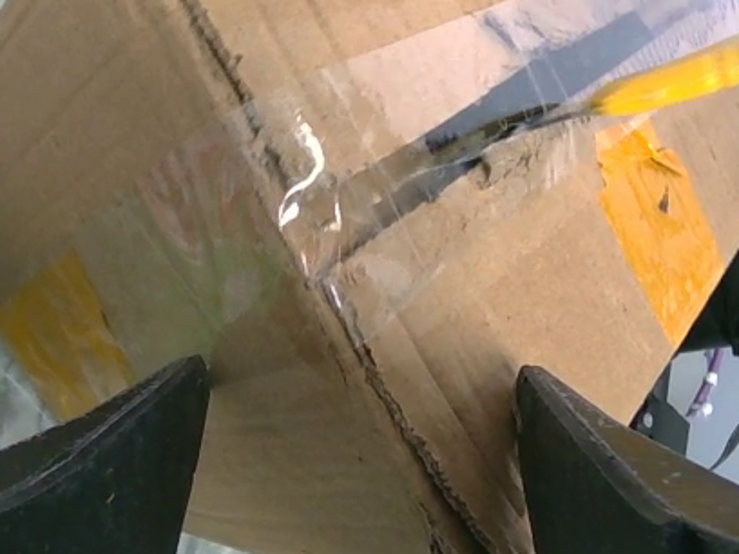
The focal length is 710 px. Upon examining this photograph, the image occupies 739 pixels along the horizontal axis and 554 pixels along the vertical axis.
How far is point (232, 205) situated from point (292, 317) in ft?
0.070

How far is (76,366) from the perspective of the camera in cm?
20.4

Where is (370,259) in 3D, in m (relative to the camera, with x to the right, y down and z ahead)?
(0.000, -0.003, 0.125)

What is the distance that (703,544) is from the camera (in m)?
0.059

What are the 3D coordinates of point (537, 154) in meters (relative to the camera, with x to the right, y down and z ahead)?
(0.039, -0.028, 0.164)

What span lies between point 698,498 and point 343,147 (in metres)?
0.080

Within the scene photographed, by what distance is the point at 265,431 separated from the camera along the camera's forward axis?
0.147 meters

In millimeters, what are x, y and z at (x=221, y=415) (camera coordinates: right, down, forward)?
(-33, 31, 157)

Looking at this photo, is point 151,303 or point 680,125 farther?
point 680,125

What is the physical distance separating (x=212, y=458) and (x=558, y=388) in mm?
92

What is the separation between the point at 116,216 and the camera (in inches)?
5.67

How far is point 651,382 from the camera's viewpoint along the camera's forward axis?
0.180 meters

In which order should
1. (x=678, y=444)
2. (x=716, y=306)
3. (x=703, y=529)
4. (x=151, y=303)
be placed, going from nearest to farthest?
(x=703, y=529)
(x=151, y=303)
(x=716, y=306)
(x=678, y=444)

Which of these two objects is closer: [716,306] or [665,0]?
[665,0]

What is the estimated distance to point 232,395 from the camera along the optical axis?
149 millimetres

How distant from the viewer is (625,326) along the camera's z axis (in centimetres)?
17.7

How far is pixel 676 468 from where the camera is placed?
0.290 ft

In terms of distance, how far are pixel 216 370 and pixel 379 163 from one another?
0.182 ft

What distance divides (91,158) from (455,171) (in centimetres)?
7.2

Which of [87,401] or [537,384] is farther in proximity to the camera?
[87,401]

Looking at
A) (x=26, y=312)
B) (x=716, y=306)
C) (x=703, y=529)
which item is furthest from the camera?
(x=716, y=306)

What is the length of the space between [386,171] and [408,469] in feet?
0.177

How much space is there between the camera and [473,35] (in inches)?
6.10
